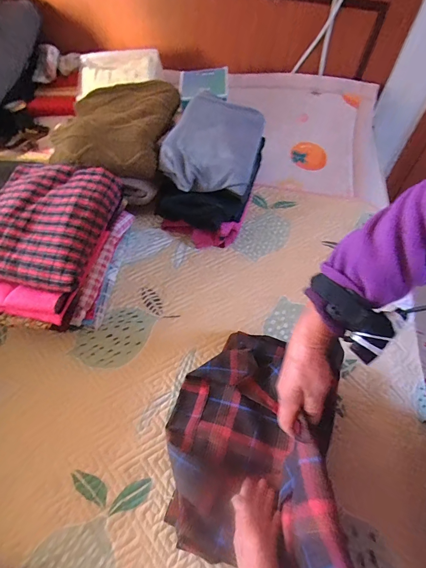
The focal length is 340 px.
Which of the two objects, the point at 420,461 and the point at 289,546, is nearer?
the point at 289,546

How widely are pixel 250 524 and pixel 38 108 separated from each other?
1146mm

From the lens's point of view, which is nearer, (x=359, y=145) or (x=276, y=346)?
(x=276, y=346)

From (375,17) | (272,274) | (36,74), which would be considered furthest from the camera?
(36,74)

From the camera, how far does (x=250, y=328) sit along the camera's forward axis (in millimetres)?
642

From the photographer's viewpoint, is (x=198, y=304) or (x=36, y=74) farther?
(x=36, y=74)

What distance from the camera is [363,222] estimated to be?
0.802m

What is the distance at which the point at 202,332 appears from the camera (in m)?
0.632

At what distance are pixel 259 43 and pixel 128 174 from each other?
744 mm

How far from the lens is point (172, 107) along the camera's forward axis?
0.746 metres

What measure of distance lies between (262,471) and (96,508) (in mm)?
236

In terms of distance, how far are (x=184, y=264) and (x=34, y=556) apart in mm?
514

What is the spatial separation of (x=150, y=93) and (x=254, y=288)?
1.566 ft

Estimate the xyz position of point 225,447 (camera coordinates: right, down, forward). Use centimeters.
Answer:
(1.8, 24.1, 50.3)

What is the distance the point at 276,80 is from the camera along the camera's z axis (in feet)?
3.393

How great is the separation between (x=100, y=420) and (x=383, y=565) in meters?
0.431

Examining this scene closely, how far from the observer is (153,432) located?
1.736ft

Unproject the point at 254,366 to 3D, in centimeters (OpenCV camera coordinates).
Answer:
(6.8, 13.6, 56.0)

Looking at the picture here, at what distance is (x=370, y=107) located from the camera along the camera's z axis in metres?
1.021

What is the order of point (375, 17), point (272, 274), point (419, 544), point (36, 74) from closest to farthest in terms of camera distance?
point (419, 544)
point (272, 274)
point (375, 17)
point (36, 74)

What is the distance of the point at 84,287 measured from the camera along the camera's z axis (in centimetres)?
58.2

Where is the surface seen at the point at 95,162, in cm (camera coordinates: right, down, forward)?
(-23.1, -23.9, 66.9)

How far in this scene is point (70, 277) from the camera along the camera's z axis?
1.703 ft
